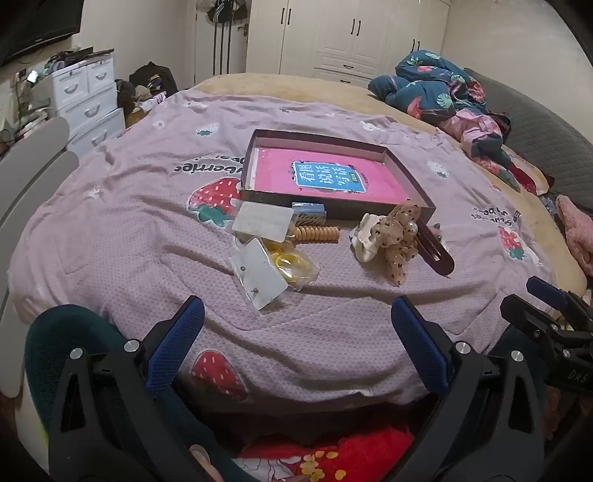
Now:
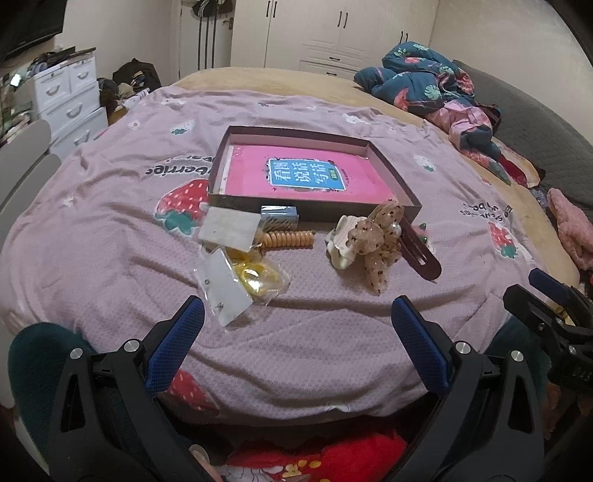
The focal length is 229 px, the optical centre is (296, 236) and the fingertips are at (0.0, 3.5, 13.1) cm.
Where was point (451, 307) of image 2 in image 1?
[463, 300]
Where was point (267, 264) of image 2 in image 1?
[298, 255]
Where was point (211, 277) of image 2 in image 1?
[246, 264]
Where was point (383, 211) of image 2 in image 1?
[402, 210]
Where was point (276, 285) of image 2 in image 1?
[307, 273]
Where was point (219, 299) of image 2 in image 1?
[255, 284]
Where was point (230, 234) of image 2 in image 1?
[265, 226]
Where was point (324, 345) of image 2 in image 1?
[350, 329]
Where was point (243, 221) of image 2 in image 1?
[277, 214]
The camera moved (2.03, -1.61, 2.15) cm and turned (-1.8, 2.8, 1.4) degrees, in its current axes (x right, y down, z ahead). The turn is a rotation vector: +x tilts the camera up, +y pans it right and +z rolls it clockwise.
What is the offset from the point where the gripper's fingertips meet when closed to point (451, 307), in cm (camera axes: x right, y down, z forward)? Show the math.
Same point in image 1: (463, 300)
Lens distortion: significant, but it mostly cancels in the depth
With the camera's turn undone = (463, 300) rotated by (1.8, -2.8, -1.4) degrees = (447, 287)
Shift in y = 287 − 307 = -20 px
Pixels from centre = 287 − 236 = 51 px
Depth = (focal length × move down − pixels from centre × move ahead) / shift = (229 × (-1.61) − 51 × 2.15) / (-20) = (-368.69 − 109.65) / (-20) = -478.34 / (-20) = 23.9 cm
Right of the camera ≈ 20.4 cm
Down from the camera ≈ 9.3 cm
From the fingertips = (right, down, depth) − fingertips = (20.4, 9.3, 23.9) − (0.0, 3.5, 13.1) = (20.4, 5.8, 10.8) cm
Is that point where the fingertips would close? no
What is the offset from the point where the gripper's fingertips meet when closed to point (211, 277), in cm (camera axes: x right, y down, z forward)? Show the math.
Same point in image 1: (246, 264)
Lens distortion: too large to triangulate
Depth by eye ≈ 20.3 cm
Right of the camera ≈ -8.0 cm
Down from the camera ≈ 3.9 cm
From the fingertips = (right, down, depth) − fingertips = (-8.0, 3.9, 20.3) − (0.0, 3.5, 13.1) = (-8.0, 0.4, 7.2) cm
Is that point where the fingertips would close? no
